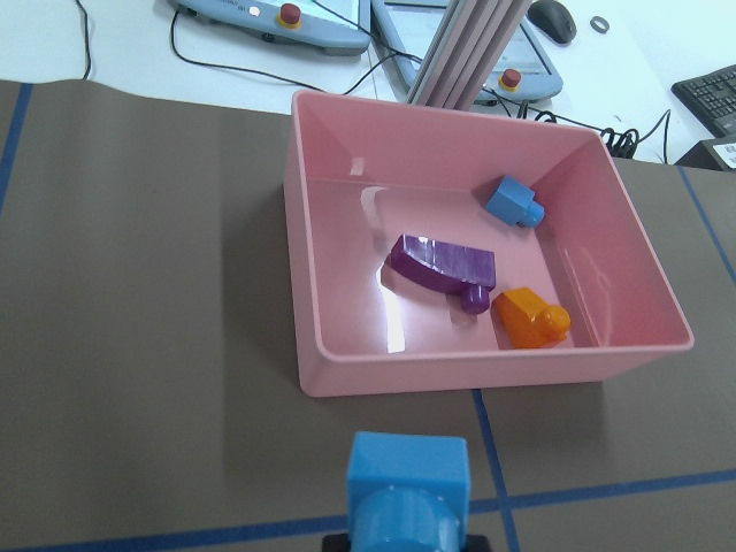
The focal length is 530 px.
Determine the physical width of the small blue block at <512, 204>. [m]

0.041 m

